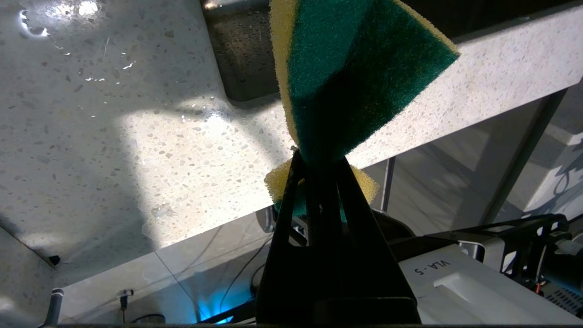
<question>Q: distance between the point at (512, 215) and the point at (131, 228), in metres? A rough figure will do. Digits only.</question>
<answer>0.70</answer>
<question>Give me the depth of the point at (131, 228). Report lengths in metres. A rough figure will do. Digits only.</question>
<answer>0.22</answer>
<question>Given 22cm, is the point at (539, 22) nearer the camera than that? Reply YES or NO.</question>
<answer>NO</answer>
